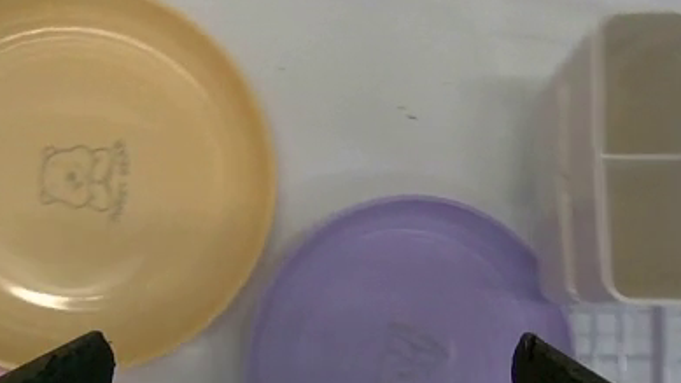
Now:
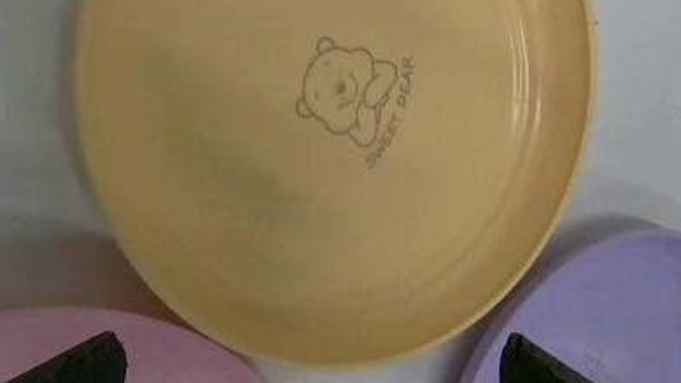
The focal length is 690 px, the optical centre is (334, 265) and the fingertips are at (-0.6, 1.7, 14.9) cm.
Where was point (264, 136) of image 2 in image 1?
[21, 224]
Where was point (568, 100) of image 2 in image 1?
[246, 124]
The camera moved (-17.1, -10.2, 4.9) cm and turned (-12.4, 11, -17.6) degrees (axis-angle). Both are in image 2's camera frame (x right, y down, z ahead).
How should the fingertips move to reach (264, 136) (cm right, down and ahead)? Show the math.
Match in image 1: (21, 224)
Lens distortion: small
Without the rotation = (21, 224) rotated by (12.4, -11, 17.6) degrees = (-120, -77)
Disparity in x = -120 - 264 = -384 px
Pixels from centre = -120 - 334 = -454 px
Depth = (focal length * move right - pixels from centre * move ahead) / disparity = (690 * (-17.1) - (-454) * 4.9) / (-384) = (-11799 - (-2224.6)) / (-384) = -9574.4 / (-384) = 24.9 cm
Right of the camera = (x - centre x) * depth / focal length = (264 - 334) * 24.9 / 690 = -2.5 cm
Down from the camera = (y - centre y) * depth / focal length = (136 - 265) * 24.9 / 690 = -4.7 cm
Offset = (right, down, depth) - fingertips = (-2.5, -4.7, 24.9) - (-0.6, 1.7, 14.9) = (-1.9, -6.4, 10.0) cm
Would the fingertips close on that exact spot? no
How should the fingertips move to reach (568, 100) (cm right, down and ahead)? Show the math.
Match in image 1: (246, 124)
Lens distortion: small
Without the rotation = (246, 124) rotated by (12.4, -11, 17.6) degrees = (174, -94)
Disparity in x = 174 - 568 = -394 px
Pixels from centre = 174 - 334 = -160 px
Depth = (focal length * move right - pixels from centre * move ahead) / disparity = (690 * (-17.1) - (-160) * 4.9) / (-394) = (-11799 - (-784)) / (-394) = -11015 / (-394) = 28.0 cm
Right of the camera = (x - centre x) * depth / focal length = (568 - 334) * 28.0 / 690 = 9.5 cm
Down from the camera = (y - centre y) * depth / focal length = (100 - 265) * 28.0 / 690 = -6.7 cm
Offset = (right, down, depth) - fingertips = (9.5, -6.7, 28.0) - (-0.6, 1.7, 14.9) = (10.1, -8.4, 13.1) cm
Would the fingertips close on that exact spot? no
